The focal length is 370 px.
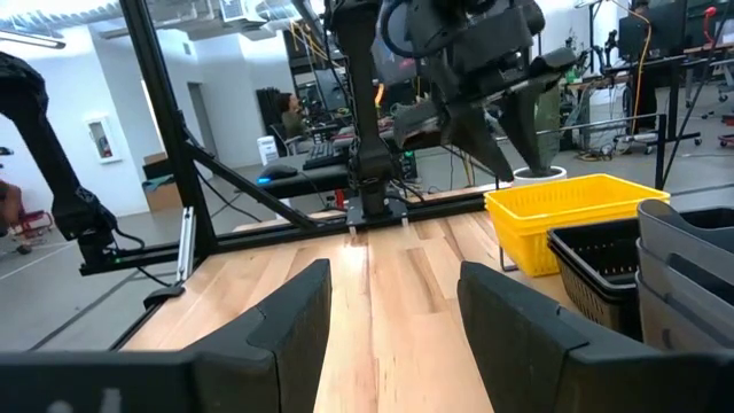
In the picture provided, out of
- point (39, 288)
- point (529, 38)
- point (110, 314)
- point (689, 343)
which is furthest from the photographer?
point (39, 288)

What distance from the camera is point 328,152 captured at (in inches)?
48.43

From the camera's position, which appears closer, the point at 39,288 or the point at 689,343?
the point at 689,343

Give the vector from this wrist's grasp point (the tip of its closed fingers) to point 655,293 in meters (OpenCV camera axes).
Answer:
(0.151, 0.029, 0.096)

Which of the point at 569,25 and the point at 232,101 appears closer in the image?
the point at 569,25

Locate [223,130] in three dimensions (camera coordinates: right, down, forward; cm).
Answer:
(-178.1, -96.7, 460.9)

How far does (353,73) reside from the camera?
651 mm

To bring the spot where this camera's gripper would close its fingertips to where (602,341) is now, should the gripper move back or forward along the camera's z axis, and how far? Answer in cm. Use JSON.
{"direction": "back", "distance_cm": 4.8}

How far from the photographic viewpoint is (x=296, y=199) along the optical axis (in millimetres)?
1125

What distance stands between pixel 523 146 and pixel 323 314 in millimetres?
339

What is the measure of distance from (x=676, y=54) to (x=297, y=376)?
4.455 meters

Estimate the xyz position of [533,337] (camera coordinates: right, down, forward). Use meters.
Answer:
(0.031, 0.024, 0.068)

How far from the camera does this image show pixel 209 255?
780 mm

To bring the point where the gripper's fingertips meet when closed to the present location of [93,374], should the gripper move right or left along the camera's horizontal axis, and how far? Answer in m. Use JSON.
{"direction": "left", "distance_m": 0.036}

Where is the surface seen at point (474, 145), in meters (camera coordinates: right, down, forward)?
(0.102, -0.060, 0.352)

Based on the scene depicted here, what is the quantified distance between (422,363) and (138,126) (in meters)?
5.315

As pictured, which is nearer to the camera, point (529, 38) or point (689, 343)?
point (689, 343)

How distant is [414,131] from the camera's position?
345 millimetres

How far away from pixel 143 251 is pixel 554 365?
0.895 m

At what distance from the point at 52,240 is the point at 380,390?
209.64 inches

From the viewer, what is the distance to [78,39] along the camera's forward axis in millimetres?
4222

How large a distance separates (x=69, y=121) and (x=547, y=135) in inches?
213.03

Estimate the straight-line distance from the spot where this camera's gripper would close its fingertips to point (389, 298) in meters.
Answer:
0.400

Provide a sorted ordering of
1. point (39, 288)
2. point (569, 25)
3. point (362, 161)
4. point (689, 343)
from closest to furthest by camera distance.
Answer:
1. point (689, 343)
2. point (362, 161)
3. point (39, 288)
4. point (569, 25)

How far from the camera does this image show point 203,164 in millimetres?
747

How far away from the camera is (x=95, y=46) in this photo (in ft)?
13.960

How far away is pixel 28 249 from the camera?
410.5 cm
